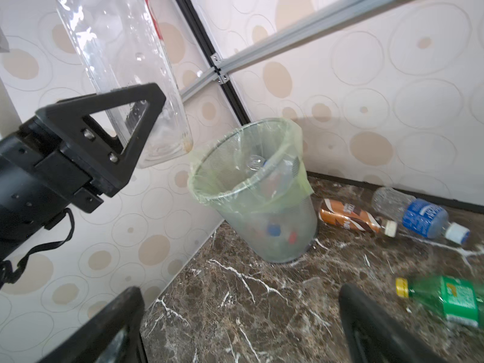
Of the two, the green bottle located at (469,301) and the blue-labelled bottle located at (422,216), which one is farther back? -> blue-labelled bottle
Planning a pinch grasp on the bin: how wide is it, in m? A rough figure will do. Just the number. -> 0.23
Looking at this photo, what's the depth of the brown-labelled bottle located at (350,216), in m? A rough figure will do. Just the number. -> 0.49
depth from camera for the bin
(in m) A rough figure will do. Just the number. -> 0.45
